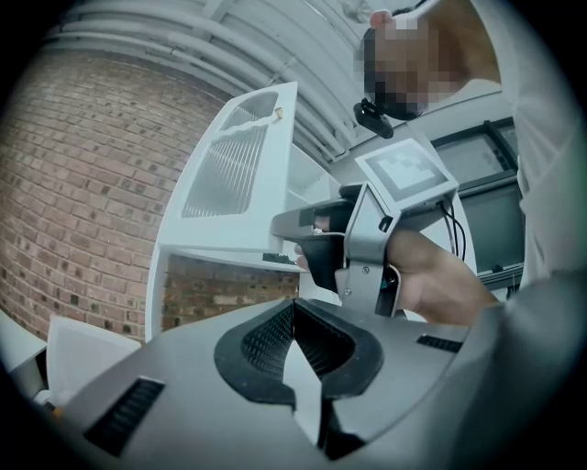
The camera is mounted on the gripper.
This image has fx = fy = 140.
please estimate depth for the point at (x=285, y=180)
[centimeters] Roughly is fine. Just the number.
21

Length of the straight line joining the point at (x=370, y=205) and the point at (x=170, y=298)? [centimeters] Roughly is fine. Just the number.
72

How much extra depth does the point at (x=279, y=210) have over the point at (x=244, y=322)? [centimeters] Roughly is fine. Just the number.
13

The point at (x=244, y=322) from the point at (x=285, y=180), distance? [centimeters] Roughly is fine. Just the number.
19

